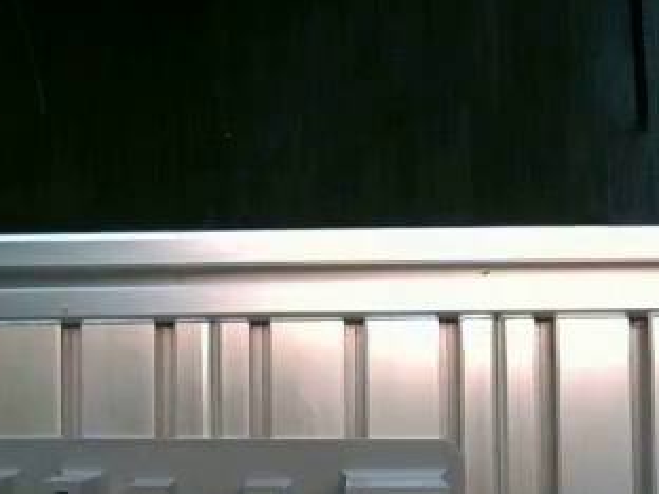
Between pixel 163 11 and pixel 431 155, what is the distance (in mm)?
424

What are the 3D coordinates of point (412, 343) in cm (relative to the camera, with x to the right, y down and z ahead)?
(3.5, 4.0, 34.5)

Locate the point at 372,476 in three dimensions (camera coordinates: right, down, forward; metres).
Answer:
(0.017, 0.090, 0.319)

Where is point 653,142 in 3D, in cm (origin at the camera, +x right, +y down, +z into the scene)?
(44.2, -14.1, 114.3)

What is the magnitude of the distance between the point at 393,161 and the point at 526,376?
0.84 m

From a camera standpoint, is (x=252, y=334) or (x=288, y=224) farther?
(x=288, y=224)

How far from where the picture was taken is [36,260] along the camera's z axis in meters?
0.35

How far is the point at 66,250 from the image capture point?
0.35 metres

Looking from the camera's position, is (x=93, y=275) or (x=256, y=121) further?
(x=256, y=121)

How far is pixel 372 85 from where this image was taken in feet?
3.88

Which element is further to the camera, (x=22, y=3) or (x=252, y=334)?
(x=22, y=3)

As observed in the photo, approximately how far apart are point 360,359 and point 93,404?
112mm

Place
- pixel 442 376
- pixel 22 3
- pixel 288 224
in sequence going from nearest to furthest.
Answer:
1. pixel 442 376
2. pixel 288 224
3. pixel 22 3

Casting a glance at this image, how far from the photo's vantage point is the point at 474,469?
0.34 metres

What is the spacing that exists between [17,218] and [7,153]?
0.306 feet

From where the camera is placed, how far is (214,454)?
13.02 inches

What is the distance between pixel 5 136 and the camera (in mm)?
1214

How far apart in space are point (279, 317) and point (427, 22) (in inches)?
36.22

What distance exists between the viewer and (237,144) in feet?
3.88

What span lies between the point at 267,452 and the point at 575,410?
128 mm

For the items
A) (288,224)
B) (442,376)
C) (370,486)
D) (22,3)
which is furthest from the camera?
(22,3)

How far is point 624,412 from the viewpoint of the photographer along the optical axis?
0.34 m

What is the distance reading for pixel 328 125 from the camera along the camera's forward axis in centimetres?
117.7
